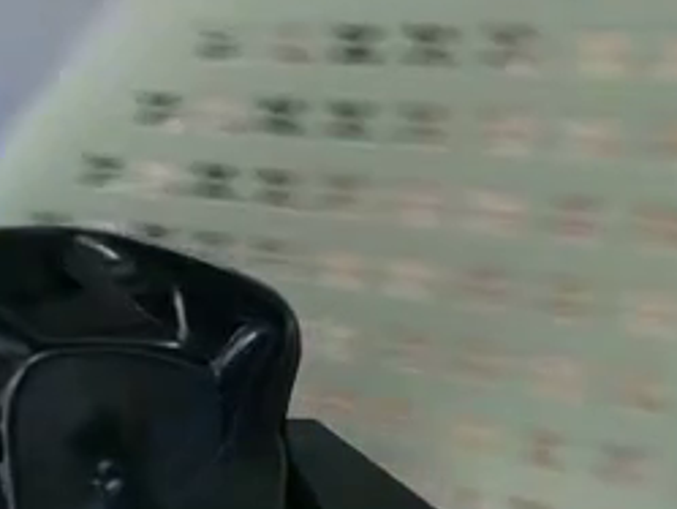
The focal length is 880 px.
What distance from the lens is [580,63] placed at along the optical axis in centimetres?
12.7

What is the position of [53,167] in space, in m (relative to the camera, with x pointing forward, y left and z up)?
(0.158, 0.053, 0.016)

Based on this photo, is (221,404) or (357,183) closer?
(221,404)

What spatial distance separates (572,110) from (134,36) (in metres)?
0.072

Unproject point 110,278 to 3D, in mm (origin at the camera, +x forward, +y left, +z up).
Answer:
(124, 33, -4)

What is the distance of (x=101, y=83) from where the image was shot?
153mm

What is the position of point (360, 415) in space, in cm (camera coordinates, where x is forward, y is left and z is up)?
(14.2, -0.3, -2.6)

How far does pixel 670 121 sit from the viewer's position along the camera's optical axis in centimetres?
12.4

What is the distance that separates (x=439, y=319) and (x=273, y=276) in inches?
1.10

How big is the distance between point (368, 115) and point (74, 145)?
0.181ft

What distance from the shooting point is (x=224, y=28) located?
0.471 ft

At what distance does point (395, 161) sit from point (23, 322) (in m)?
0.060

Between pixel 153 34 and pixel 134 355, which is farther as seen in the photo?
pixel 153 34

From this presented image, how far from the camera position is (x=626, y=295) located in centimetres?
12.8

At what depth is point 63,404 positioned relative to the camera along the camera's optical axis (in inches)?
4.72

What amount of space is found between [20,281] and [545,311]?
0.250 ft

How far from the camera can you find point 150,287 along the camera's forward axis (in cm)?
12.2

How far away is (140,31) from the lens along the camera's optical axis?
0.489 ft

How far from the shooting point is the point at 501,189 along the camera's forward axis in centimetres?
13.2
